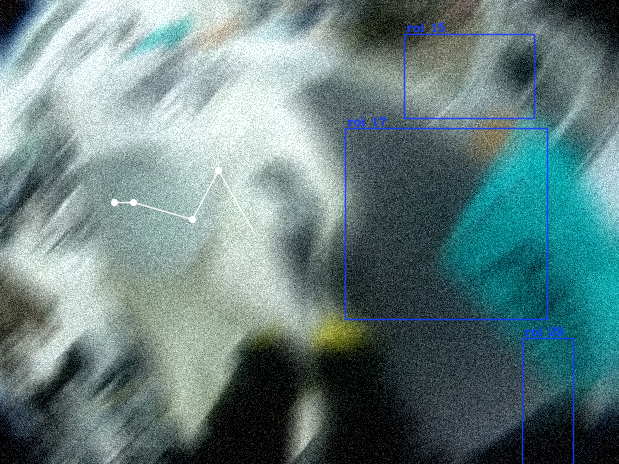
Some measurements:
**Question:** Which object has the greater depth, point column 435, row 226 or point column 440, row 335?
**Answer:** point column 435, row 226

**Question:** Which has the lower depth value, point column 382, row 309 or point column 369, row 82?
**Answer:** point column 382, row 309

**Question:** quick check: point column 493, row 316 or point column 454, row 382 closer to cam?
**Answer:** point column 454, row 382

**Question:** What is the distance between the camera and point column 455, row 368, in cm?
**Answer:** 19.5cm

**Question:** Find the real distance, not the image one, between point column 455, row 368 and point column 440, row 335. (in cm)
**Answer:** 5.3cm

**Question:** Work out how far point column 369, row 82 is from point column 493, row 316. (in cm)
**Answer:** 249.7cm

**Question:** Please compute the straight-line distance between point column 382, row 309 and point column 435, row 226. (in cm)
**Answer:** 14.6cm

